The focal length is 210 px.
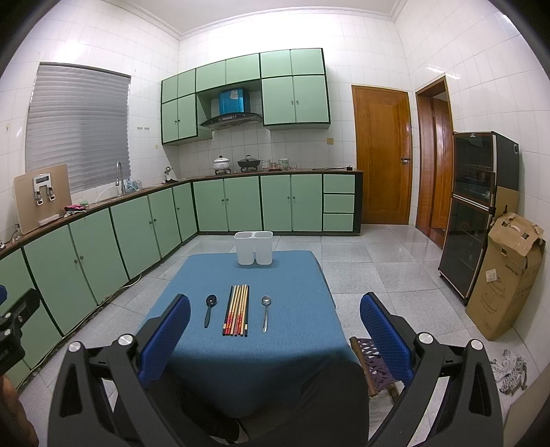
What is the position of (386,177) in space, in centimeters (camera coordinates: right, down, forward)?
(158.7, -80.8, 264.1)

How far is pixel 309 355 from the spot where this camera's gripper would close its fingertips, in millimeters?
404

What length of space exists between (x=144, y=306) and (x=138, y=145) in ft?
6.631

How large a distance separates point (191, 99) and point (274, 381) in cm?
308.4

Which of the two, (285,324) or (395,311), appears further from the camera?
(395,311)

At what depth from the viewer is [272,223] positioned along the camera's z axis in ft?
8.536

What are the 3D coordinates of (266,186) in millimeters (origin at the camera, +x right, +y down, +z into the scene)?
(-106, -565, 2446)

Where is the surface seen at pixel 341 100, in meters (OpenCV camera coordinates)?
(0.905, -1.833, 2.377)

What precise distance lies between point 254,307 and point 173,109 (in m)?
2.993

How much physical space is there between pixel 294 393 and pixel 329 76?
3270mm

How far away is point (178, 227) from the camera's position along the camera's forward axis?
2.346 m

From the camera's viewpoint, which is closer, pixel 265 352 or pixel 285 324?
pixel 265 352

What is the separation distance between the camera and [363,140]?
8.275 feet

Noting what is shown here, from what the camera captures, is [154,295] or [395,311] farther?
[154,295]

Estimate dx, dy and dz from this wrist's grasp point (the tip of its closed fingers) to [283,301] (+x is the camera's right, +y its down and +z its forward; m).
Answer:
(0.023, 0.171, 0.506)

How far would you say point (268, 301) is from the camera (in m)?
0.630

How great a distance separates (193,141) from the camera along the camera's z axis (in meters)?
2.849

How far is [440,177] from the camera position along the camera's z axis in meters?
2.282

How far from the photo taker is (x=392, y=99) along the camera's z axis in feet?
7.251

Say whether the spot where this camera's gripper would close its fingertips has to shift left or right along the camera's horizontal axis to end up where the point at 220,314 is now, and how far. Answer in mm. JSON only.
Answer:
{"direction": "left", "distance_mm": 164}

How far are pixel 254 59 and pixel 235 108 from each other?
2.415 ft

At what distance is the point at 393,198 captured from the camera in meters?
2.720

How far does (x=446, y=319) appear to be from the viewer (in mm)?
968

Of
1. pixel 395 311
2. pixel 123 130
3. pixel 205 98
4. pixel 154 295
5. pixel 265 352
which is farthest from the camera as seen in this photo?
pixel 205 98

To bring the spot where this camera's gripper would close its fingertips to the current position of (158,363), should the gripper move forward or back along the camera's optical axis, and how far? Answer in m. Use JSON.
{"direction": "back", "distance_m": 0.060}

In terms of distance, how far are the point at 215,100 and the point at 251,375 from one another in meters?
3.319

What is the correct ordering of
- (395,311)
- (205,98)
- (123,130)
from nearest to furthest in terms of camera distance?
(395,311) → (123,130) → (205,98)
